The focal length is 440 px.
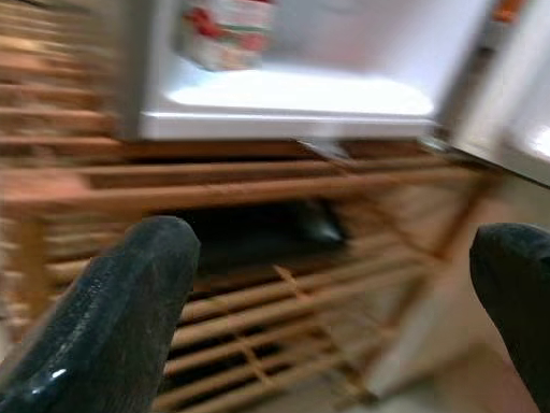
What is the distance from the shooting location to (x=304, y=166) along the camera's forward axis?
0.427 m

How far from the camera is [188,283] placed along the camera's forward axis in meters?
0.100

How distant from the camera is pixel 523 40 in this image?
0.446m

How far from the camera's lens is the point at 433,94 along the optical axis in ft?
1.631

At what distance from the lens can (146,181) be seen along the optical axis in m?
0.336

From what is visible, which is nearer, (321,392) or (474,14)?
(474,14)

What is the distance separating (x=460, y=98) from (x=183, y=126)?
329 millimetres

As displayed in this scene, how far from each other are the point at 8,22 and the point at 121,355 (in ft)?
1.947

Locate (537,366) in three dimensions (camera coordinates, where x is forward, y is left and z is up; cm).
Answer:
(7.8, -4.9, -3.0)

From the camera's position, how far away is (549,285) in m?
0.071

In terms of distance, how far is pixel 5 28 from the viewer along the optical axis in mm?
507

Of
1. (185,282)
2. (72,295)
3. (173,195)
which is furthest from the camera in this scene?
(173,195)

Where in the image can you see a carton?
(223,20)

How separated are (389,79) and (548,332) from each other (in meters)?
0.537

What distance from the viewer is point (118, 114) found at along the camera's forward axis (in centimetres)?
36.2

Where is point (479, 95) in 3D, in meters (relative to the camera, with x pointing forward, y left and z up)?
(0.482, -0.234, 0.127)

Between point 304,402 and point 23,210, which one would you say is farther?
point 304,402
